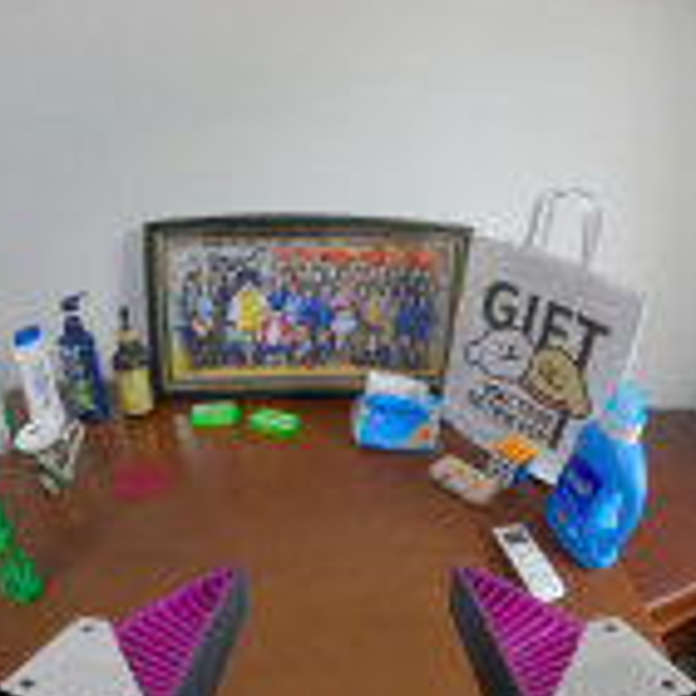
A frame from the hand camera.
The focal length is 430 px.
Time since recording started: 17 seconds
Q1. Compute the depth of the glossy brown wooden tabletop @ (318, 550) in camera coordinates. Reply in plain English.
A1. The picture puts the glossy brown wooden tabletop @ (318, 550) at a depth of 505 mm.

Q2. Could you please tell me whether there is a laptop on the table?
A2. No, there is no laptop on the table.

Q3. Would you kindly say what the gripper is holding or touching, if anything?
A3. Nothing; it is open and empty

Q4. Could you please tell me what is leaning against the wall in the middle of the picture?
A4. A framed group photo

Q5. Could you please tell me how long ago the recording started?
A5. The recording started 17 seconds ago.

